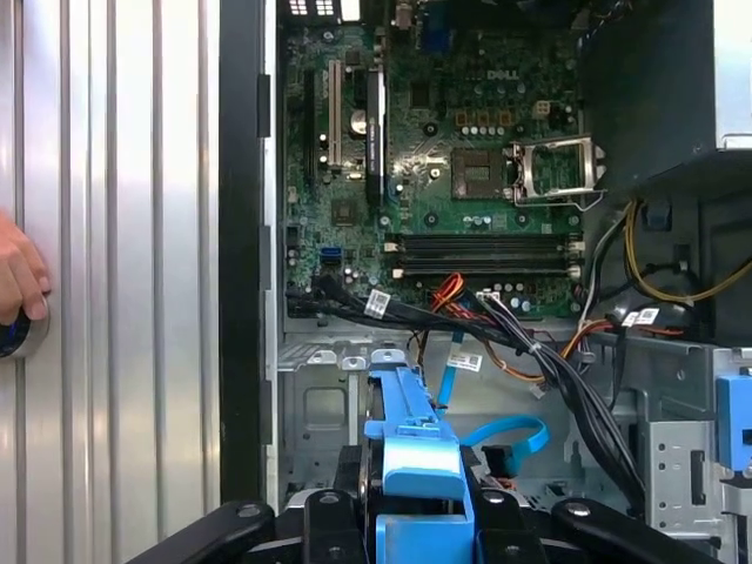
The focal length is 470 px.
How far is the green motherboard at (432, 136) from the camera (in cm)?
39.7
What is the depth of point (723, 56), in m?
0.249
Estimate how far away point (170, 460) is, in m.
0.403
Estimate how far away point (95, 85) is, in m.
0.409
